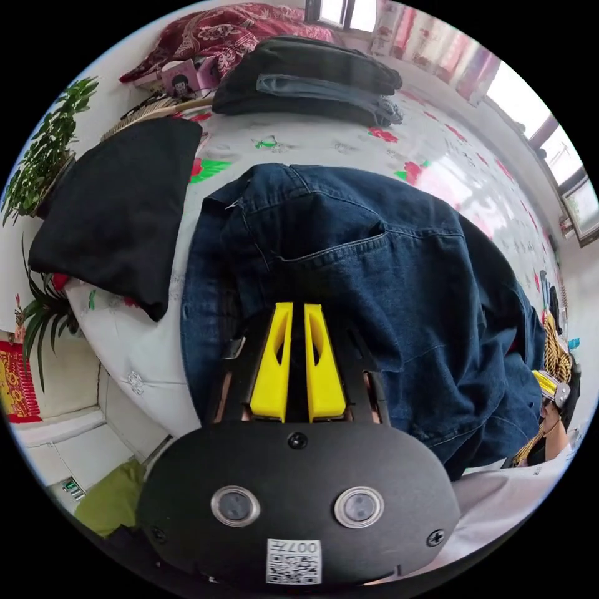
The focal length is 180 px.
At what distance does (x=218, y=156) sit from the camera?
0.207 meters

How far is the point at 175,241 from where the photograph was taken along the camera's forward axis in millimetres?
169

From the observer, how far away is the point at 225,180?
0.651 feet

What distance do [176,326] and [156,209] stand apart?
0.448ft

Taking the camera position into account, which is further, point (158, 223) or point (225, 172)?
point (225, 172)

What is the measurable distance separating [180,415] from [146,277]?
150 mm

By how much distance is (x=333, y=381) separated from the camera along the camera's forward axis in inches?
2.79

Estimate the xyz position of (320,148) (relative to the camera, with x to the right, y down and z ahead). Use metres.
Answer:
(0.032, -0.256, 0.222)

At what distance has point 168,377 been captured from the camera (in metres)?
0.149

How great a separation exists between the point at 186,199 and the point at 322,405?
28.3 centimetres

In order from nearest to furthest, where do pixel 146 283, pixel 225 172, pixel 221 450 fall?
pixel 221 450 → pixel 146 283 → pixel 225 172

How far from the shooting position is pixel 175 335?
16.0 centimetres

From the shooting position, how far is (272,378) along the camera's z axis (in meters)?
0.072

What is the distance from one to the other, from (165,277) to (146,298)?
3.3 centimetres

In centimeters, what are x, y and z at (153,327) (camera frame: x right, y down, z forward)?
(-16.8, 2.7, 15.8)

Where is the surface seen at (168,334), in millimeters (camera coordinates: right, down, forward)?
(-146, 33, 159)

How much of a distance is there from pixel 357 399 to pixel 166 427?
0.745 ft

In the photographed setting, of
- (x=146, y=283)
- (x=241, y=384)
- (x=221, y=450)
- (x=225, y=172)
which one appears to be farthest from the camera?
(x=225, y=172)

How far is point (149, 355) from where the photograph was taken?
15.1 centimetres

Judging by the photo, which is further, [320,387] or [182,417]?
[182,417]

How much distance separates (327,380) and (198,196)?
267 millimetres

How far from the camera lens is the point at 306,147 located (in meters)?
0.220

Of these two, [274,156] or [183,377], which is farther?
[274,156]
